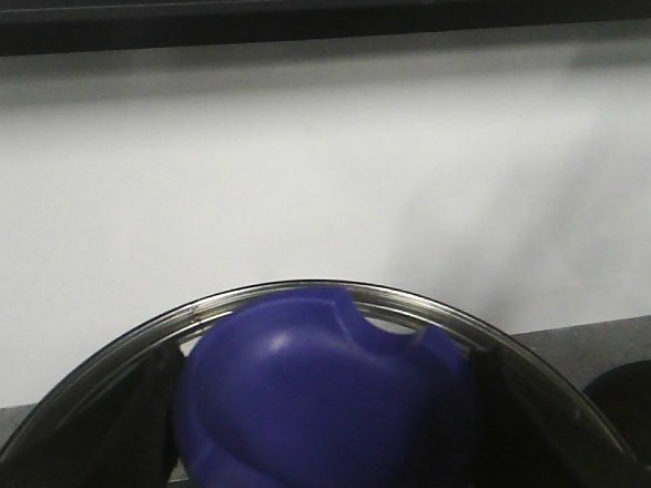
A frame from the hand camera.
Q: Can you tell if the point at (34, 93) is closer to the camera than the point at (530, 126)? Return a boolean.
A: true
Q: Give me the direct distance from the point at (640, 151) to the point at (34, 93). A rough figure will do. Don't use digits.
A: forty-five centimetres
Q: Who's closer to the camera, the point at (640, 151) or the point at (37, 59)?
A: the point at (37, 59)
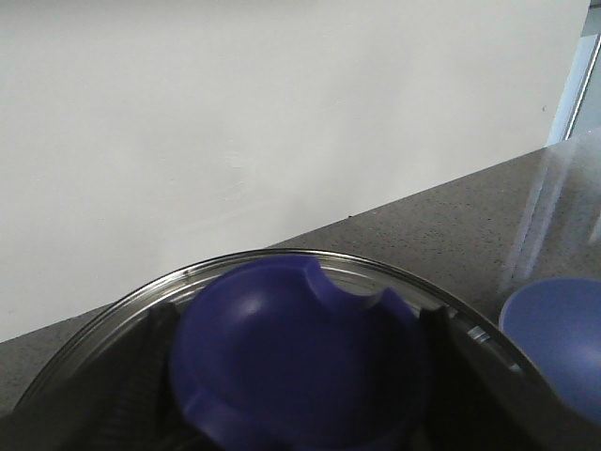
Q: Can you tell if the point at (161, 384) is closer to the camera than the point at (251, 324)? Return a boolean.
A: true
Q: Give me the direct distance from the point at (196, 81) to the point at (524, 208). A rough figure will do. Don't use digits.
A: forty-one centimetres
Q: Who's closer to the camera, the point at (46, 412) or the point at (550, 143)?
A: the point at (46, 412)
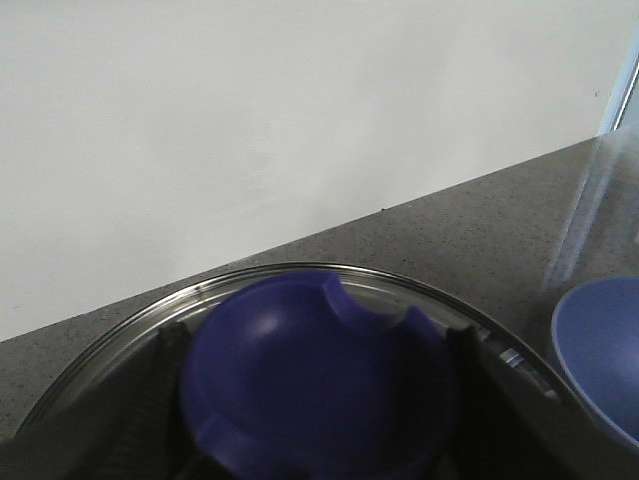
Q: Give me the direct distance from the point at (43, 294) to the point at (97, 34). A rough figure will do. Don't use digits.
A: nineteen centimetres
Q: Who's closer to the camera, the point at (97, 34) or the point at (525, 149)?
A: the point at (97, 34)
